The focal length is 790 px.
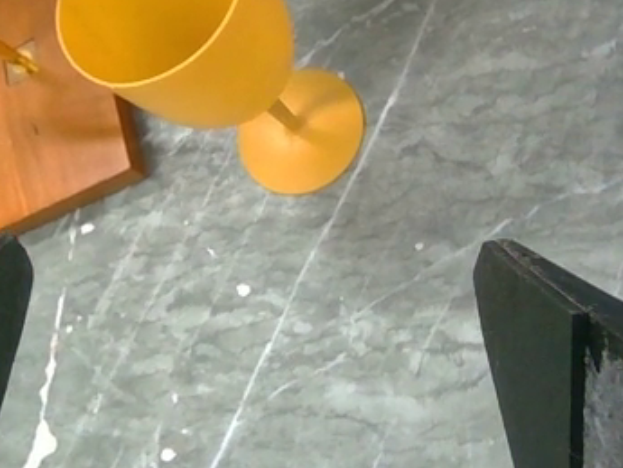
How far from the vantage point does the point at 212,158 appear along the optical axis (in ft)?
1.484

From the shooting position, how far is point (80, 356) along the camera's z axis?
45.1 cm

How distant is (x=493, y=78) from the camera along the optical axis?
40.9cm

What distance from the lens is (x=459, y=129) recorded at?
1.342ft

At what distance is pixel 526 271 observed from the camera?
0.405 ft

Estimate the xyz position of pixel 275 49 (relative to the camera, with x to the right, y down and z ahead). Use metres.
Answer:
(-0.015, -0.075, 0.313)

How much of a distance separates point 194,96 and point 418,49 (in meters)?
0.173

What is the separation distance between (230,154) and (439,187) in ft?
0.403

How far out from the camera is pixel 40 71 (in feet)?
1.585

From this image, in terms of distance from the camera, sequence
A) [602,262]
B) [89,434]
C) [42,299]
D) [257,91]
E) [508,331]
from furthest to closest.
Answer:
1. [42,299]
2. [89,434]
3. [602,262]
4. [257,91]
5. [508,331]

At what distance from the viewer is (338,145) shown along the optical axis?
1.400ft

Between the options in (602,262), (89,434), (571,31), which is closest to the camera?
(602,262)

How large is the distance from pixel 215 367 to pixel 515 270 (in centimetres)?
31.5

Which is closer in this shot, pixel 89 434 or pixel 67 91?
pixel 89 434

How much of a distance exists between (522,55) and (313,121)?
0.116 metres

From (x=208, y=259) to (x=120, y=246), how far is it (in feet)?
0.193

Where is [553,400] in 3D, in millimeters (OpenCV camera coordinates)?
(33, 23, 112)

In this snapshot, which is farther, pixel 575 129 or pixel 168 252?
pixel 168 252

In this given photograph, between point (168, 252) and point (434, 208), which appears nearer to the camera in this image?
point (434, 208)

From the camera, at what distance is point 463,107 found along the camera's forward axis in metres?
0.411

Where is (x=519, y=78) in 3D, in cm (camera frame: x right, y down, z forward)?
(10.7, -8.1, 40.5)

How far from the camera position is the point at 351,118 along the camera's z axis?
16.84 inches

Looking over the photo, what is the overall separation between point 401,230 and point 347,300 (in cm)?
4.6
